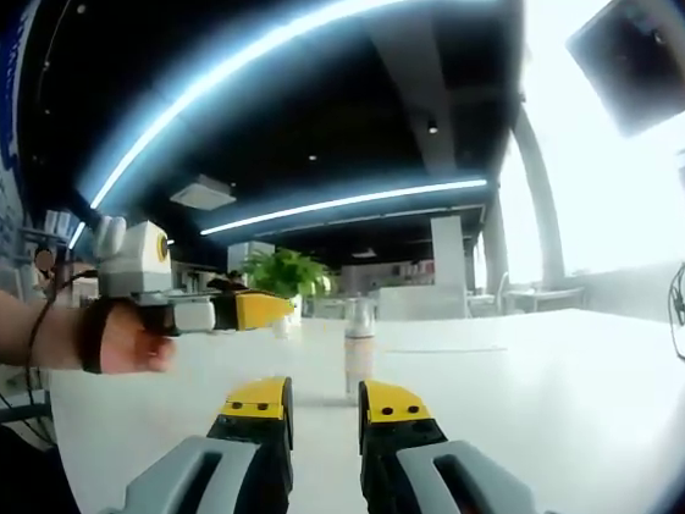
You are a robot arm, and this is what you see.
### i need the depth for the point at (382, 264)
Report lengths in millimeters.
Approx. 5358 mm.

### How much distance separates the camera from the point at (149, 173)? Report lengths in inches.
Approx. 117.5 in.

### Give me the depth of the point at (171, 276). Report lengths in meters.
Approx. 0.221 m.

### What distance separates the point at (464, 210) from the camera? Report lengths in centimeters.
Approx. 476.0 cm.

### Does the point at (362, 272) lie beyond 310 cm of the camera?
Yep.

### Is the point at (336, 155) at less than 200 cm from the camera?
Nope.

